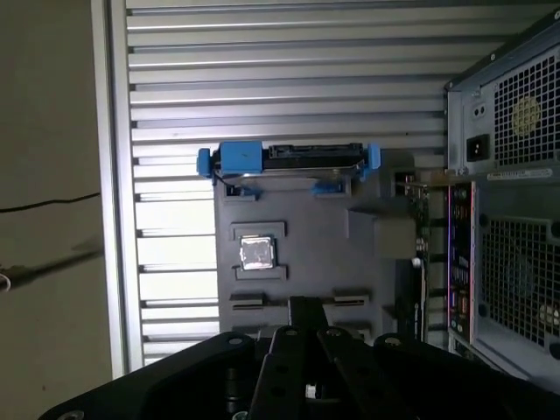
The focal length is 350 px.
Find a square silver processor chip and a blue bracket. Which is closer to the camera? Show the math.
Square silver processor chip: at (256, 252), depth ≈ 36.0 cm
Blue bracket: at (241, 157), depth ≈ 21.7 cm
Comparison: 21.7 < 36.0
Closer to the camera: blue bracket
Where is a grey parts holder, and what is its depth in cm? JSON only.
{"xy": [306, 232], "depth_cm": 37.1}
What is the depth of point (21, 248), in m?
1.179
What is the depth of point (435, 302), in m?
0.386
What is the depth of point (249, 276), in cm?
36.3
